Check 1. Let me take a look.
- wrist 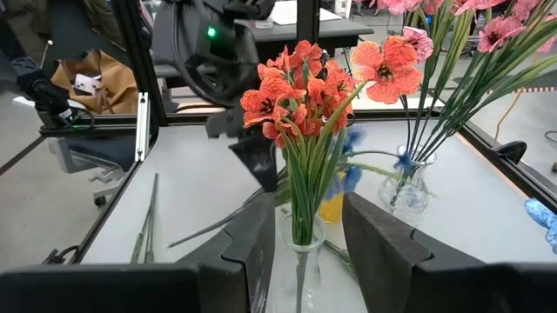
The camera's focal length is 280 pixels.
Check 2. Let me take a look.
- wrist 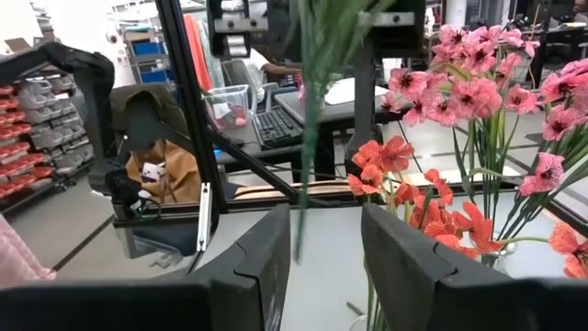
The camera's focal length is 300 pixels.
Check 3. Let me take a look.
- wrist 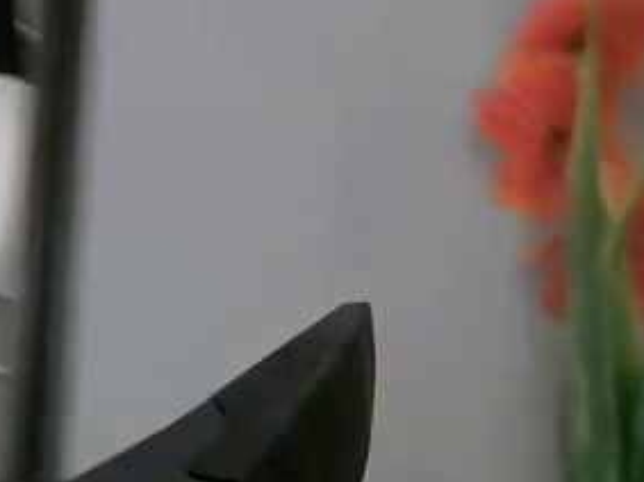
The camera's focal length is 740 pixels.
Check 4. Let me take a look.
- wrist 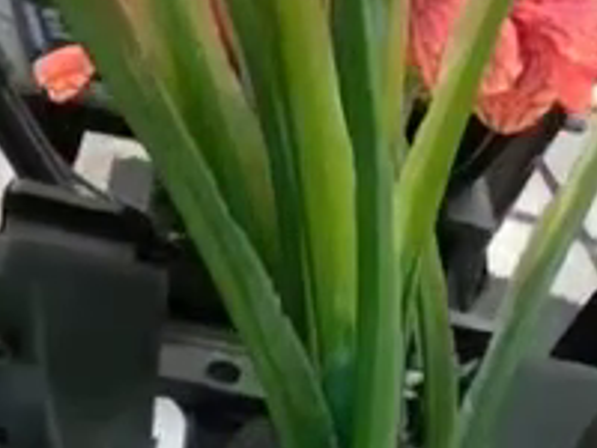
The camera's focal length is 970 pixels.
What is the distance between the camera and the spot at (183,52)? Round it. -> 0.09m.
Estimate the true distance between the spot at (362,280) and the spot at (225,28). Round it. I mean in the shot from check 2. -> 0.42m.
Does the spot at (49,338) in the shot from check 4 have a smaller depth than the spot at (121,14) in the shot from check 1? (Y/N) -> Y.
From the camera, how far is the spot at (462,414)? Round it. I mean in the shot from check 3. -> 0.17m.
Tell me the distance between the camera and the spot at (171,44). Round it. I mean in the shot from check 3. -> 0.21m.
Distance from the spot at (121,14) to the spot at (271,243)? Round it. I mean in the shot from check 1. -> 0.61m.
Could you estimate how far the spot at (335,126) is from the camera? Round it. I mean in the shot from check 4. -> 0.10m.
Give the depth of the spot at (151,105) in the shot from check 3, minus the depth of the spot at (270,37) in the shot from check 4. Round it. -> 0.11m.
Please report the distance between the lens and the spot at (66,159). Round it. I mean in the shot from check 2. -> 3.58m.
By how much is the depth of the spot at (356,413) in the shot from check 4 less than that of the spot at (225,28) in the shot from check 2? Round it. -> 0.17m.
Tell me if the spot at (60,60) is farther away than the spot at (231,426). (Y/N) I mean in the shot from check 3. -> Y.
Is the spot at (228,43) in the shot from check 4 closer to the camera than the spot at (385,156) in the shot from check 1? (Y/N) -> Y.
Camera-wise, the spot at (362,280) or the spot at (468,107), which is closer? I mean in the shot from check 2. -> The spot at (468,107).
